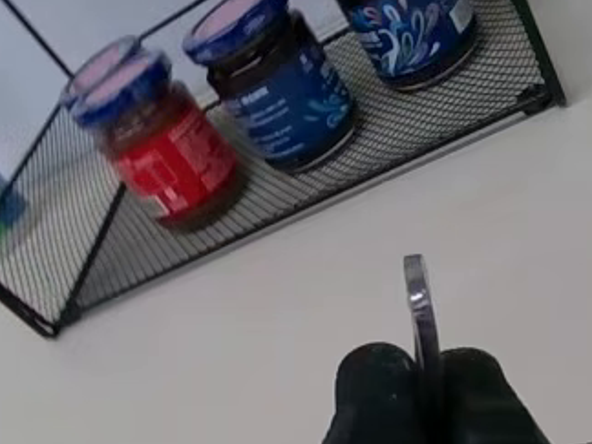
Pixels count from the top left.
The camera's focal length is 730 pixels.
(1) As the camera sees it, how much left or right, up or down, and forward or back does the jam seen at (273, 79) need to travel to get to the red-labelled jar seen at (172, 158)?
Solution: left 5.3cm, down 3.1cm, forward 2.6cm
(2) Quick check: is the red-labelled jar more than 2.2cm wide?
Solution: yep
